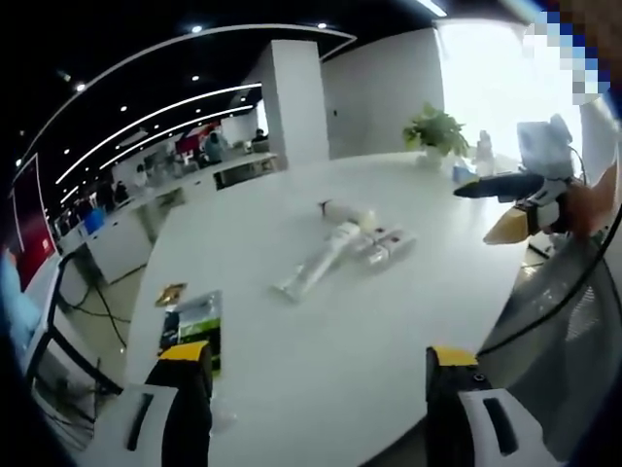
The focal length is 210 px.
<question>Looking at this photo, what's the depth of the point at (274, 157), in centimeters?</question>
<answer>234.4 cm</answer>
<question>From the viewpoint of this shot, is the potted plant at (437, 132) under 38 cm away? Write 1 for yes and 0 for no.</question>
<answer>0</answer>
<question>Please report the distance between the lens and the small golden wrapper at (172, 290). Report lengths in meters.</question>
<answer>0.327 m</answer>
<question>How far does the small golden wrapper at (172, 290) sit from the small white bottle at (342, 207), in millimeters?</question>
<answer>403 mm</answer>
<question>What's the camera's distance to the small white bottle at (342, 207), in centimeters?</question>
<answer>44.7 cm</answer>
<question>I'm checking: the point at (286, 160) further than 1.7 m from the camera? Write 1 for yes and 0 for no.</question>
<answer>1</answer>
